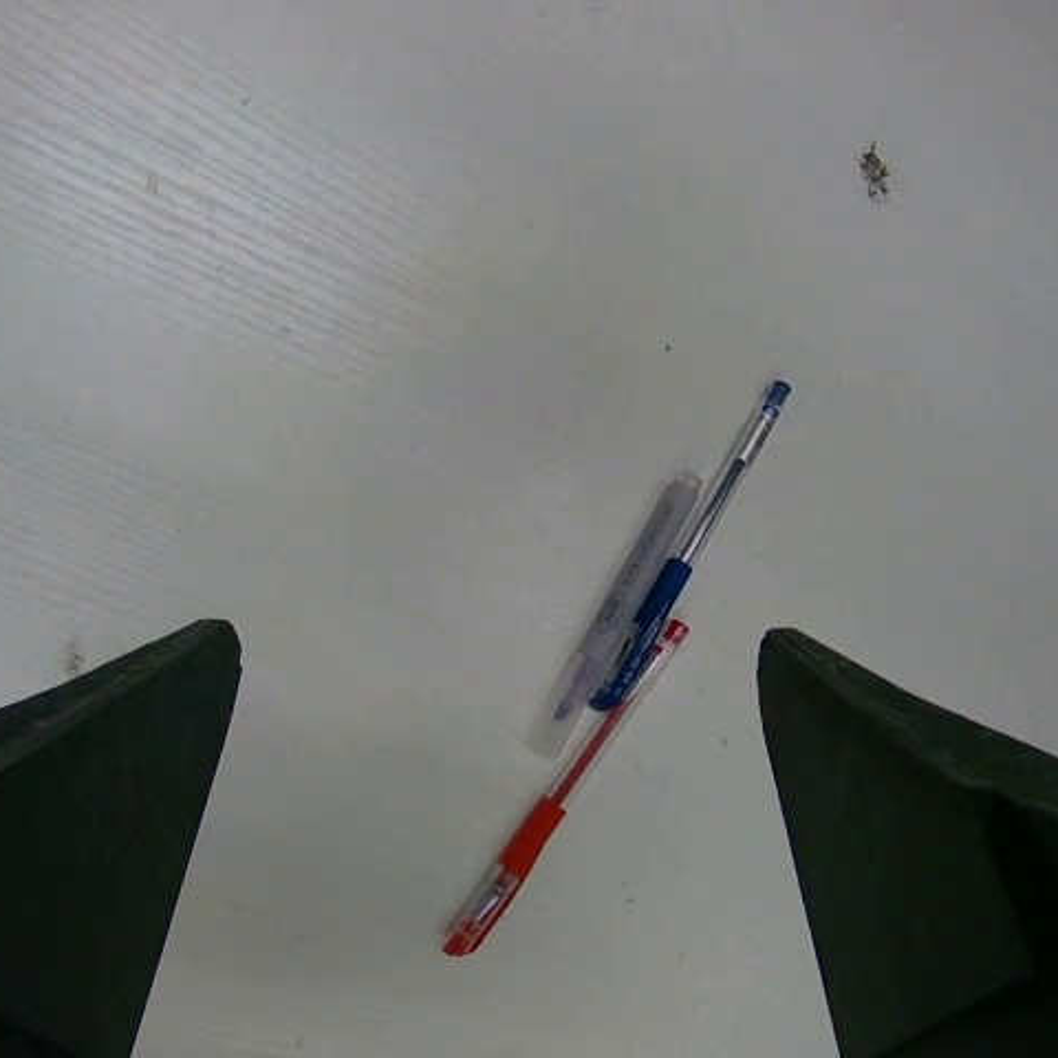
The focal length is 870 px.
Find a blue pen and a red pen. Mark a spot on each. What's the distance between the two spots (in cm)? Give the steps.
Blue pen: at (677, 567), depth ≈ 33.0 cm
Red pen: at (497, 891), depth ≈ 31.5 cm
Offset in the image plane ≈ 13.7 cm
Depth offset = 33.0 − 31.5 = 1.5 cm
Straight-line distance = √(offset in the image plane² + depth offset²) = √(13.7² + 1.5²) = 13.8 cm
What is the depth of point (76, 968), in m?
0.097
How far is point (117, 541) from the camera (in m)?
0.269
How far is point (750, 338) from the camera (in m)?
0.340
